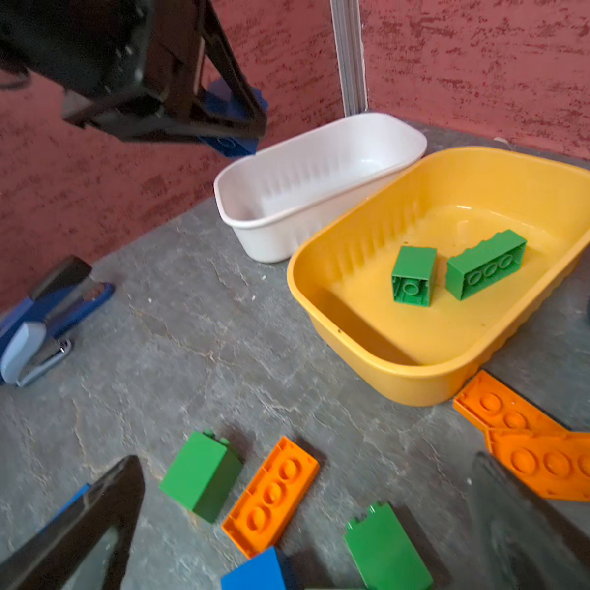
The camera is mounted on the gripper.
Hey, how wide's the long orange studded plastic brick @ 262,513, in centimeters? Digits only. 3.5
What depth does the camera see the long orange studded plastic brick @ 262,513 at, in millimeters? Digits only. 208
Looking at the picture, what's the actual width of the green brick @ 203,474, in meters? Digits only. 0.042
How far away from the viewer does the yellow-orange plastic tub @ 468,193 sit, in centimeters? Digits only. 35.3
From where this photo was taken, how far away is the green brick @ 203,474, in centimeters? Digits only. 21.4
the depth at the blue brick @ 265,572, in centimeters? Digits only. 17.2
